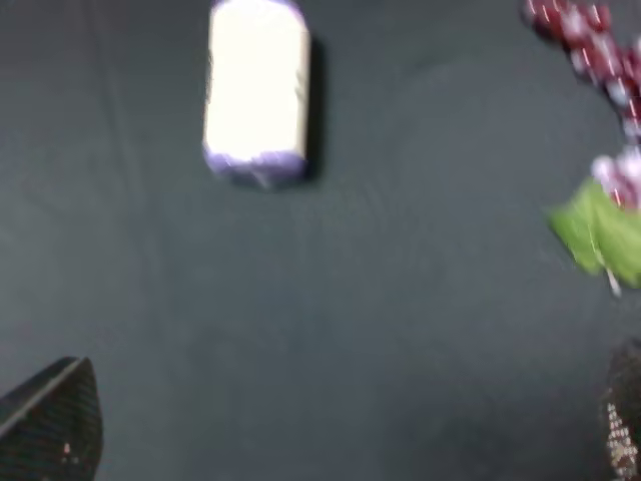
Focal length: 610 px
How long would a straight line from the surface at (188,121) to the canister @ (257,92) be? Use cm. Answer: 8.2 centimeters
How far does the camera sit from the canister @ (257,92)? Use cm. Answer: 39.9 centimeters
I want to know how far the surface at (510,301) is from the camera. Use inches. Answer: 17.9 inches
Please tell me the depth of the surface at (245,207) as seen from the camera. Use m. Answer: 0.450 meters
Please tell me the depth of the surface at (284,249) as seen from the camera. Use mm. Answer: 448 millimeters
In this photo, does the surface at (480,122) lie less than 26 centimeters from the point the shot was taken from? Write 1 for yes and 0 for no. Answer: 0
